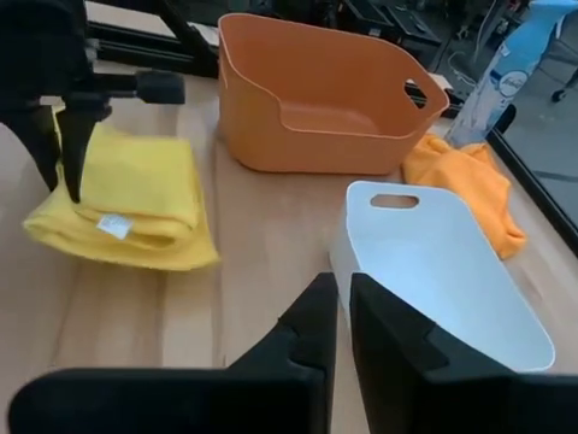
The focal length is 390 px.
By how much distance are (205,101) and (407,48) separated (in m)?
1.926

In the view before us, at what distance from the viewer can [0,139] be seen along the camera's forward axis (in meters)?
0.413

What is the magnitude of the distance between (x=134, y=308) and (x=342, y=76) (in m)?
0.440

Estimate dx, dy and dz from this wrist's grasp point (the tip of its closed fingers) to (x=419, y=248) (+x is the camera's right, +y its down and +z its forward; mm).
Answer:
(135, 18, 337)

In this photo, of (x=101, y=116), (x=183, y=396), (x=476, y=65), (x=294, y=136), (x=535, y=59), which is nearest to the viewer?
(x=183, y=396)

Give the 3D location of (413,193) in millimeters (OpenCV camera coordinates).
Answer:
(131, -25, 404)

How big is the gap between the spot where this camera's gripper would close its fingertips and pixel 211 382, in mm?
77

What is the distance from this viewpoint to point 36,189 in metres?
0.380

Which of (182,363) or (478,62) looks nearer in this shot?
(182,363)

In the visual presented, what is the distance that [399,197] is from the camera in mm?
419

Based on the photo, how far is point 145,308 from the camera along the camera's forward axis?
1.064 ft

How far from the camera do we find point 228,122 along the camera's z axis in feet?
1.467

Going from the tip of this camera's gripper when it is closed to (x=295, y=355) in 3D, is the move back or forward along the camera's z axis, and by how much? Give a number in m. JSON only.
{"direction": "back", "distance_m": 0.046}

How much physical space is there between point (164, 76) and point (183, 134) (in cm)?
21.5

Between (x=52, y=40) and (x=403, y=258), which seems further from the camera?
(x=403, y=258)

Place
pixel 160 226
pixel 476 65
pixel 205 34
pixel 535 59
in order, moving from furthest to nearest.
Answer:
pixel 476 65, pixel 205 34, pixel 535 59, pixel 160 226

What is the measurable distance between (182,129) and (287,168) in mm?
143

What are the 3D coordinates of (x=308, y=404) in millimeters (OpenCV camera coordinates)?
(2, 18, 36)

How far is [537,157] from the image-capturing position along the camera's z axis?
2.683 m

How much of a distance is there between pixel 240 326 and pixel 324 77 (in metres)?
0.396

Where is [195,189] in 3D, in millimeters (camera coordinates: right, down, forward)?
(-85, -25, 361)

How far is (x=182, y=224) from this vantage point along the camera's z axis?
0.320 meters

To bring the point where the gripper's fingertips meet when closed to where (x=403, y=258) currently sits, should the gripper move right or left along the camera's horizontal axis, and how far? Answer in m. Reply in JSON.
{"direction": "right", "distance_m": 0.113}

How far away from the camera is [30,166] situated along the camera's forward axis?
397mm

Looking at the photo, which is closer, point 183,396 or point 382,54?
point 183,396

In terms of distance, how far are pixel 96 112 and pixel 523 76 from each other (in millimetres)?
568

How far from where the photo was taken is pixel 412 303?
39.2 cm
